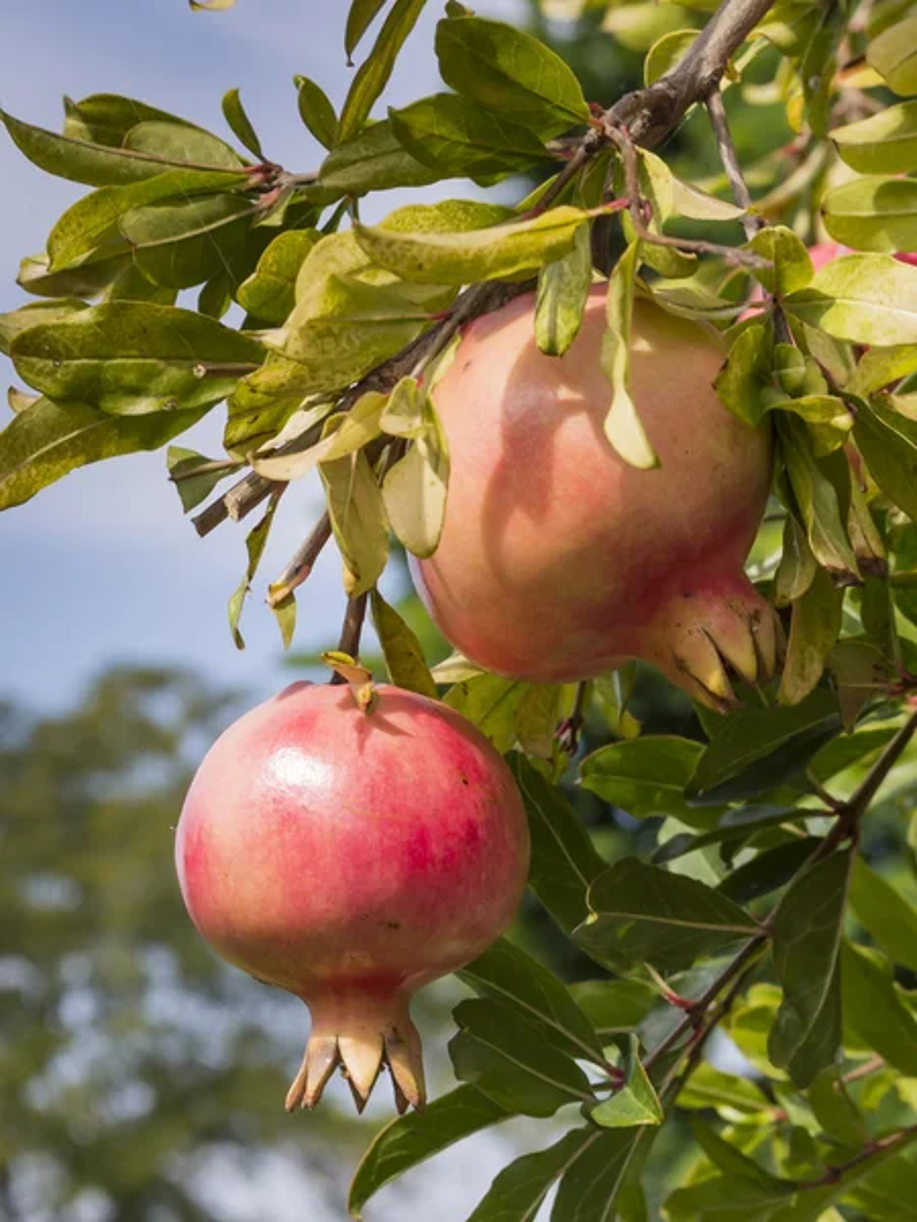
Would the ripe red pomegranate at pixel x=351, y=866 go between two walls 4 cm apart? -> no
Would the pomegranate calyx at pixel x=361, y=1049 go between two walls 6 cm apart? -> yes
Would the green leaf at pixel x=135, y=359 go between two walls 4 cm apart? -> yes
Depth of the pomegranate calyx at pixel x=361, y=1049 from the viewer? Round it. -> about 62 cm
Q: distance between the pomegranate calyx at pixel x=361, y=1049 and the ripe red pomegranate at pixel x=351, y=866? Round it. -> about 6 cm
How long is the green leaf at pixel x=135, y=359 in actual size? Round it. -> about 6 cm
